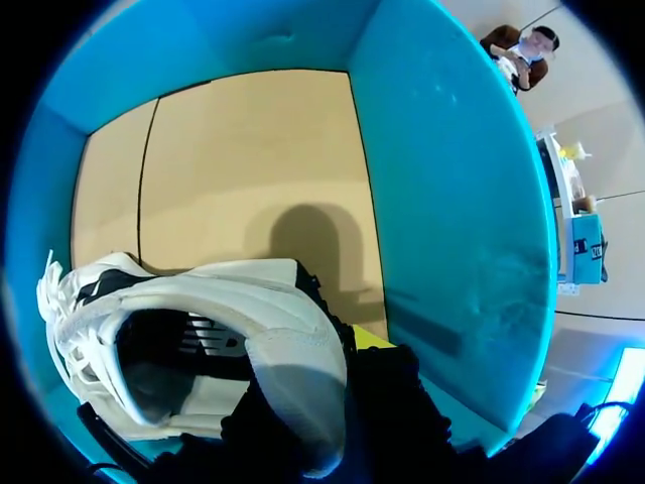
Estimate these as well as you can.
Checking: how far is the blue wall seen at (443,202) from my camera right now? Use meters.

around 0.095 m

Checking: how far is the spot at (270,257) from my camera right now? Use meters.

around 0.152 m

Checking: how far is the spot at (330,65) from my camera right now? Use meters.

around 0.160 m

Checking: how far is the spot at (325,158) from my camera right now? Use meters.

around 0.164 m

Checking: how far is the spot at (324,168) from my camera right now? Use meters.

around 0.163 m

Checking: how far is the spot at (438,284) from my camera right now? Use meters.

around 0.106 m

